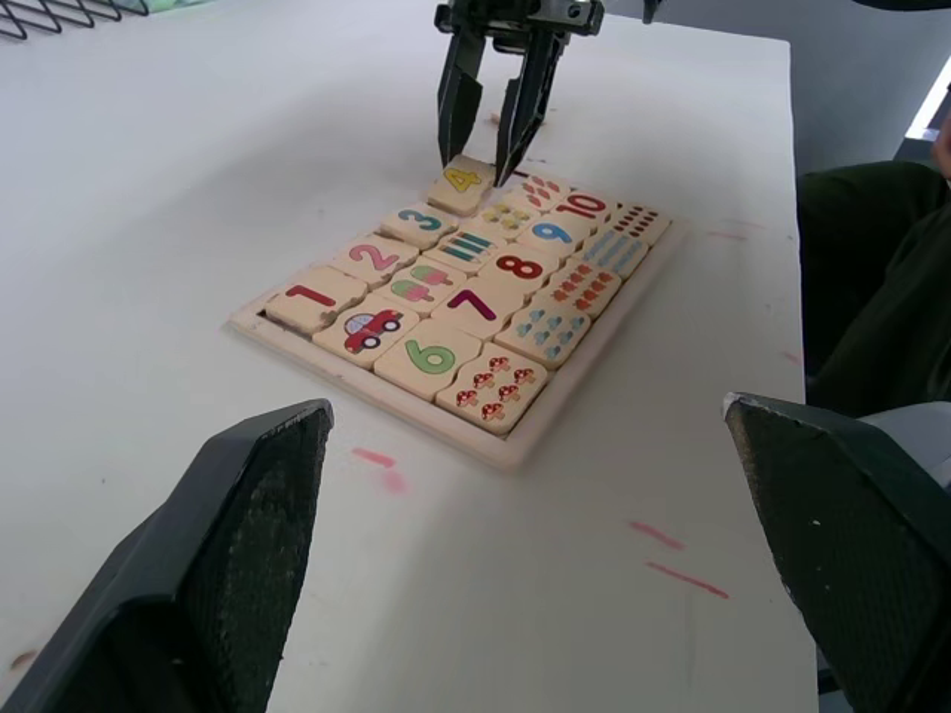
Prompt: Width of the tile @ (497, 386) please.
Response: 0.028 m

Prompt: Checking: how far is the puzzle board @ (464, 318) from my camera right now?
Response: 0.234 m

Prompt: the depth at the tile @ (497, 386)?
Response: 0.206 m

